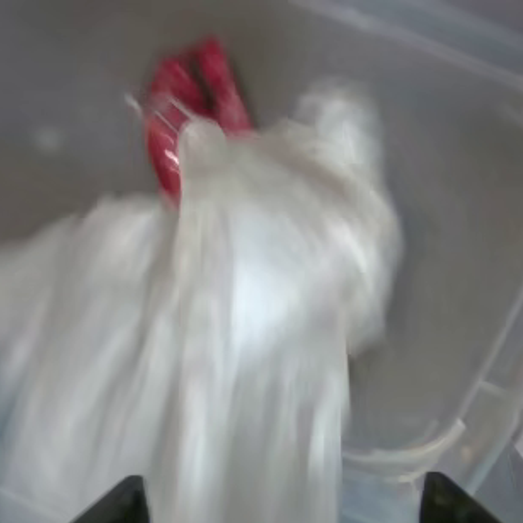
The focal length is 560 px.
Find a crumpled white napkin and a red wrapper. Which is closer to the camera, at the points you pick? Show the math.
Crumpled white napkin: at (237, 307), depth ~ 18.8 cm
Red wrapper: at (189, 86), depth ~ 21.6 cm
Compare the depths: 18.8 < 21.6
Closer to the camera: crumpled white napkin
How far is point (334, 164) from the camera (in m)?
0.215
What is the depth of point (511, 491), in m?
0.233
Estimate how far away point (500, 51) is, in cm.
20.7
